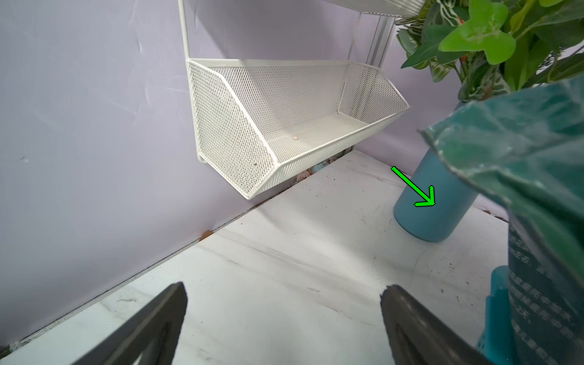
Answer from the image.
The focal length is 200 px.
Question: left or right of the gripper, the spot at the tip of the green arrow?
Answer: right

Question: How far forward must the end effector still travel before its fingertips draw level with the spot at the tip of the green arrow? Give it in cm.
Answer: 21.7 centimetres

